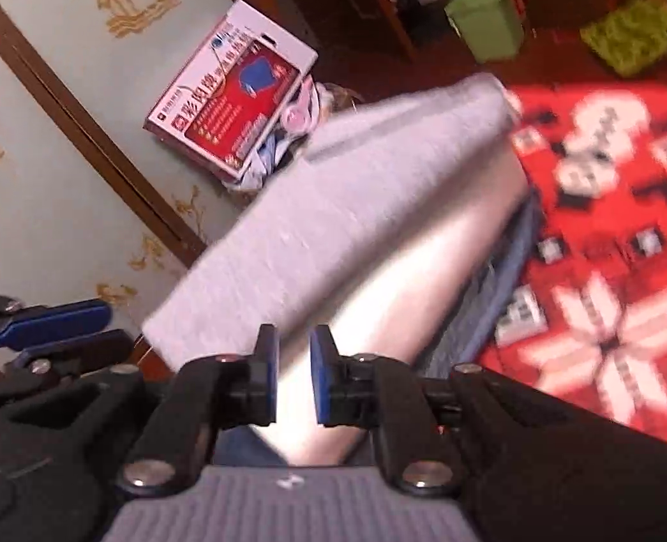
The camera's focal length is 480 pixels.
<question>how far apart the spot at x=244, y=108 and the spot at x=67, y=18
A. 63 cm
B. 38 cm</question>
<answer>A</answer>
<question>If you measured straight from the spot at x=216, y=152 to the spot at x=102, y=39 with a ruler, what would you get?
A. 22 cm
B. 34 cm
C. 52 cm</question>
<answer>C</answer>
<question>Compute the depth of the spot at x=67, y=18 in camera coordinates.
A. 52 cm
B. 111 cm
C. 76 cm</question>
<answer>B</answer>
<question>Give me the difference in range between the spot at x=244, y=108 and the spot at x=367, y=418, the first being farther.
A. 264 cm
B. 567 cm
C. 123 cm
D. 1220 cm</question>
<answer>C</answer>
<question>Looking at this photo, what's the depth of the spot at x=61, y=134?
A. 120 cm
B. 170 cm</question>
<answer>A</answer>
